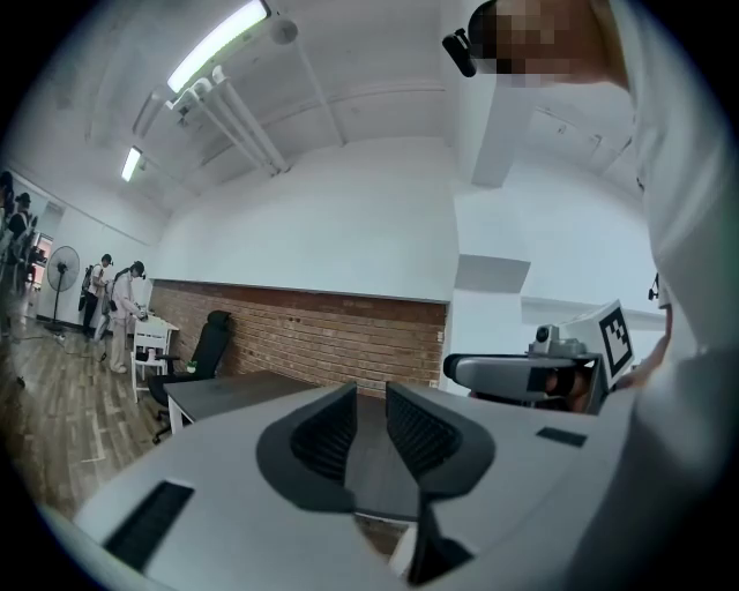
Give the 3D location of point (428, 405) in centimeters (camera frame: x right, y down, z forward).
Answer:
(2.9, 5.4, 7.6)

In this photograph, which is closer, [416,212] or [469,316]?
[469,316]

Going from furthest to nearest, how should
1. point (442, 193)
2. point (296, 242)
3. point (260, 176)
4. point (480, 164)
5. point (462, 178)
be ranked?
1. point (260, 176)
2. point (296, 242)
3. point (442, 193)
4. point (462, 178)
5. point (480, 164)

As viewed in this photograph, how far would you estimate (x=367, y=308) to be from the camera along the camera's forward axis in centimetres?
118.7

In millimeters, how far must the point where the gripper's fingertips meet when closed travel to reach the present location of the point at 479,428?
70

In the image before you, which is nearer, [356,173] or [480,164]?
[480,164]

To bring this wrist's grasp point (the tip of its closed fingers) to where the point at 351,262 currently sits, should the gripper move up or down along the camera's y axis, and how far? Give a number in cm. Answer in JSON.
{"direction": "up", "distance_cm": 27.6}

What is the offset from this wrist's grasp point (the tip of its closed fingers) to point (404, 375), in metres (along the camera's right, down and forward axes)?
(0.209, 0.452, 0.925)

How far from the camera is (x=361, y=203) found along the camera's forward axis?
4.061 ft

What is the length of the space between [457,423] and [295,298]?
1.43 meters

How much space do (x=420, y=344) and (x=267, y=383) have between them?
40.14 inches

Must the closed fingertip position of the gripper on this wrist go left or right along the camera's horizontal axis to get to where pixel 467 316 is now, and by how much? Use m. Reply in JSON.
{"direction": "right", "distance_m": 0.506}

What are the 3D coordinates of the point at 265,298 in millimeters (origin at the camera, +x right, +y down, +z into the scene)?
(-927, 21, 1398)

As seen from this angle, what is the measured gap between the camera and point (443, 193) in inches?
43.97

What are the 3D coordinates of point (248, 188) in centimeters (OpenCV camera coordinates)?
(-150.7, -133.5, 170.2)

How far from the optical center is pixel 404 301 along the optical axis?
45.02 inches

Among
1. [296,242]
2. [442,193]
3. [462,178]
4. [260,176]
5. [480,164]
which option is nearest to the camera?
[480,164]

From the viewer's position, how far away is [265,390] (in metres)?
0.84

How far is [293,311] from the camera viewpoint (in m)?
1.31

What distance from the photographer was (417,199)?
3.766 ft

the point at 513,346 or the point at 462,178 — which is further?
the point at 462,178

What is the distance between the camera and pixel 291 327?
1.28 m

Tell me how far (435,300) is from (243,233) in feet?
6.15

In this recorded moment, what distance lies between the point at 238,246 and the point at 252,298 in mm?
563

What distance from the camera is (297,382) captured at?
3.603 feet

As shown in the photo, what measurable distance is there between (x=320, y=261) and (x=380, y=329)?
0.63 meters

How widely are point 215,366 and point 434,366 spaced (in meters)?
1.70
